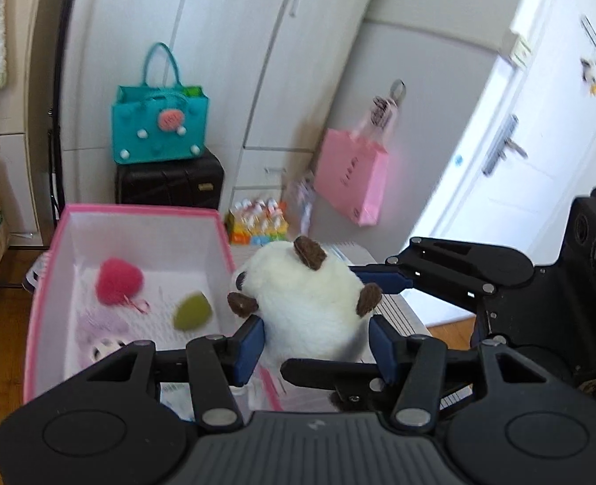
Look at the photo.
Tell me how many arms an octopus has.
Eight arms

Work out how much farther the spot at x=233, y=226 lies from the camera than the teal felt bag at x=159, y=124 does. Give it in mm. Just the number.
551

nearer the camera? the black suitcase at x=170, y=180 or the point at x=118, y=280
point at x=118, y=280

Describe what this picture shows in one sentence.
A black robotic gripper holds a white plush toy with brown parts near a pink-edged white box of soft toys, in a room with pale cabinets, a teal bag on a black case and a hanging pink bag.

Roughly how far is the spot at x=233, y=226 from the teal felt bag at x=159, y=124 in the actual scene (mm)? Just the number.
624

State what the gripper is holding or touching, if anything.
The gripper is holding a white plush toy with brown parts.

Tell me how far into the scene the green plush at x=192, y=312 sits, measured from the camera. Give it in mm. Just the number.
376

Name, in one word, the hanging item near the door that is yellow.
Bag (it's pink, not yellow)

